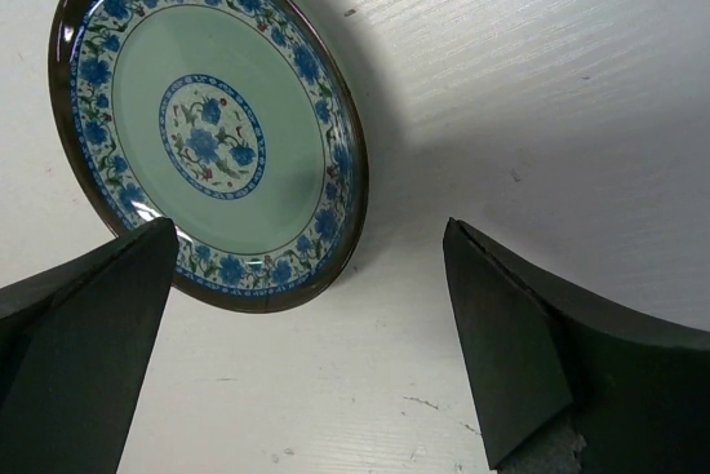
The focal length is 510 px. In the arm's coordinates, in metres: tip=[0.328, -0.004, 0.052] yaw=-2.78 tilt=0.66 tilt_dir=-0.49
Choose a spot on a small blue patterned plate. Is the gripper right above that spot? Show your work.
Small blue patterned plate: at (208, 123)
Spot straight below the gripper: (353, 192)
Error right in the picture ≈ -0.068 m
Error up in the picture ≈ 0.013 m
Picture right, in the arm's axes = (cos(yaw), sin(yaw)) = (cos(-2.78), sin(-2.78)) = (-0.935, -0.354)
Picture up, in the arm's axes = (-sin(yaw), cos(yaw)) = (0.354, -0.935)
Move = error right · picture right + error up · picture up = -0.068 · (-0.935, -0.354) + 0.013 · (0.354, -0.935) = (0.068, 0.012) m
Target = tip + move = (0.328, -0.004) + (0.068, 0.012) = (0.396, 0.008) m
Distance to move = √(0.068² + 0.012²) = 0.069 m
Lined up (within 0.02 m)? 0.069 ≥ 0.02, so no
